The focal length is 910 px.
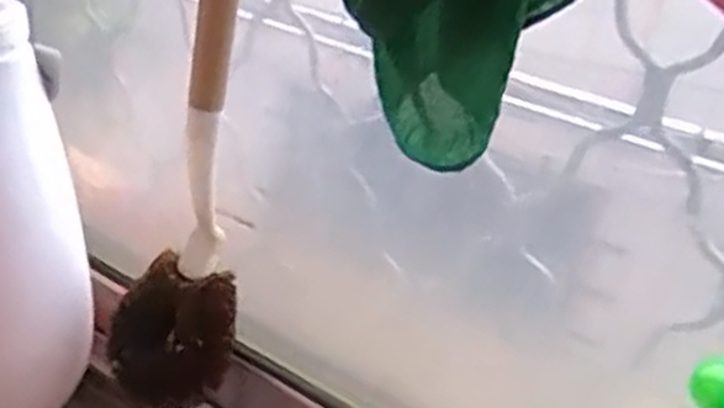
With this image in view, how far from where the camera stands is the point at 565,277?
618 millimetres

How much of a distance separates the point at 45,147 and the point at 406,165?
259mm

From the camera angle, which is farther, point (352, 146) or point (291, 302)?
point (291, 302)

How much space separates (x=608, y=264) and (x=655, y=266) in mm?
30

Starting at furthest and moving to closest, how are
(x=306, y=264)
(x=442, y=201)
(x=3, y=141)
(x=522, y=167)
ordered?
(x=306, y=264)
(x=442, y=201)
(x=522, y=167)
(x=3, y=141)

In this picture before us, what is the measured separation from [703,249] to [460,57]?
0.257 metres

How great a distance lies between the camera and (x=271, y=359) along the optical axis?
1.901 ft

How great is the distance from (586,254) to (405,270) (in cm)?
15.5

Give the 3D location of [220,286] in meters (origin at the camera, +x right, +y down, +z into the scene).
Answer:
(-0.087, 0.051, 0.553)

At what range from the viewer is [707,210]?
53.4 cm

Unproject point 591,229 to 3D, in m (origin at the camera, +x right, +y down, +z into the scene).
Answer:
(0.144, 0.016, 0.588)

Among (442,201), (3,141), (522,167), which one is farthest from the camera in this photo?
(442,201)

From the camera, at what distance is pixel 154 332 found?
55.6 cm

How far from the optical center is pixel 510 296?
2.142 feet

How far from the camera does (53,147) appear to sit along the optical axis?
56.6 cm

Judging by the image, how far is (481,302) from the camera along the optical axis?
0.670 m

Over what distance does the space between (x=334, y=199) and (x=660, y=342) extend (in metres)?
0.265

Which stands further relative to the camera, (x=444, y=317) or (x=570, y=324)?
(x=444, y=317)

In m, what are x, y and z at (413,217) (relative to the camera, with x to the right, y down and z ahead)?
(0.038, 0.010, 0.686)

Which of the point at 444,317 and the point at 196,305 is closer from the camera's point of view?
the point at 196,305

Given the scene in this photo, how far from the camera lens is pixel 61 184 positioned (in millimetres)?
567

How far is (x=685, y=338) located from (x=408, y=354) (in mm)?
219

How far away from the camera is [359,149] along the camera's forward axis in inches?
27.27
